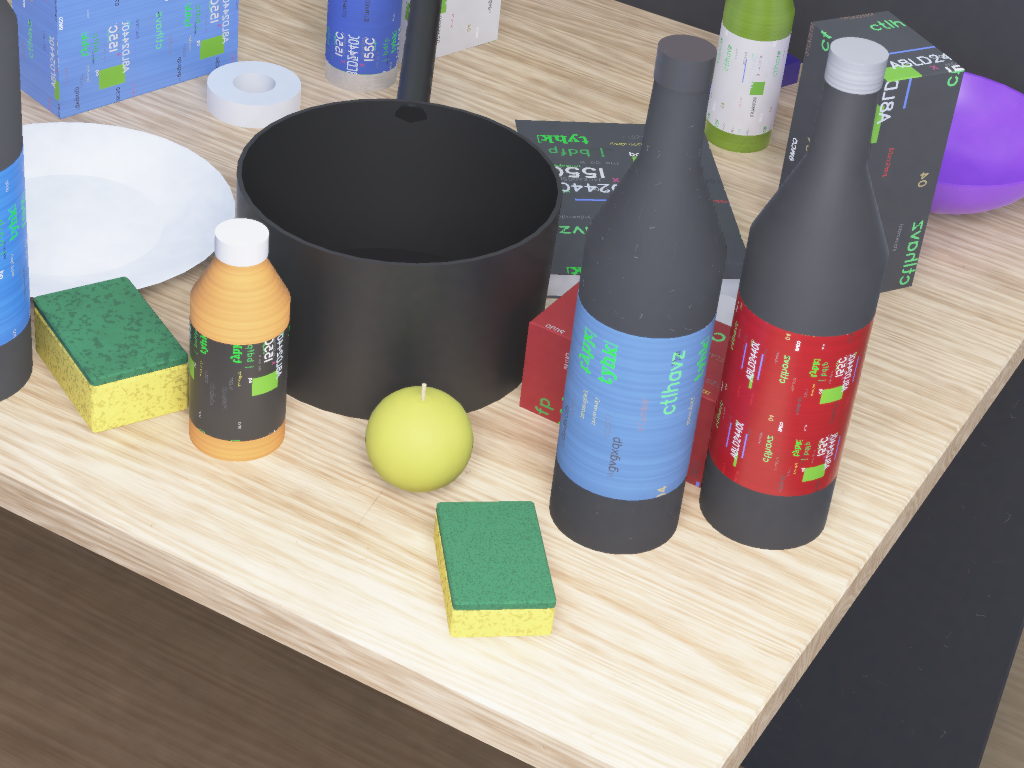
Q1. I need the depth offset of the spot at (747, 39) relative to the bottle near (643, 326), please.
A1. ~0.4m

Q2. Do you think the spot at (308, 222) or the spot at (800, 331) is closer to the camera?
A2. The spot at (800, 331)

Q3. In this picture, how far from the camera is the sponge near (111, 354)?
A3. ~1.2m

